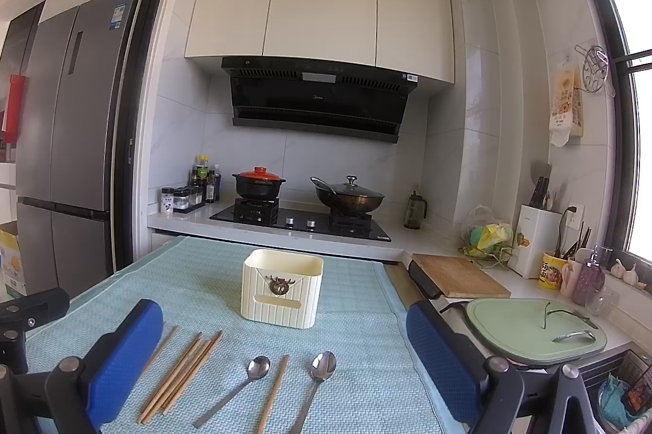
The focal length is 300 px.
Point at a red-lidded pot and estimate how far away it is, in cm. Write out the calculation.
Location: (259, 185)
Edge pixels: (236, 184), (280, 184)
Apparent size = 280 − 236 = 44 px
Actual size ≈ 20.5 cm
Depth = focal length × actual size ÷ apparent size = 300 × 20.5 ÷ 44 = 139.8 cm
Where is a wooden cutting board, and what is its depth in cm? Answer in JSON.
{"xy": [452, 274], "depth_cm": 74.3}
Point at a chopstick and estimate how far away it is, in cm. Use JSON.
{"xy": [283, 363], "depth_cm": 47.0}
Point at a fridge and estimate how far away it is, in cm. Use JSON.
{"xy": [70, 107], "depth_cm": 106.3}
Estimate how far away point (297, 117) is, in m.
1.475
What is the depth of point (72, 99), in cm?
105.4
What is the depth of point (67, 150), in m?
1.097
